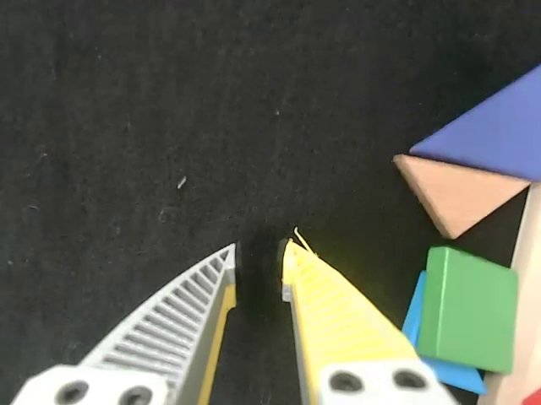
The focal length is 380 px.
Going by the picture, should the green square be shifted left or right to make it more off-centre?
right
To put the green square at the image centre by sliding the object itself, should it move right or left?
left
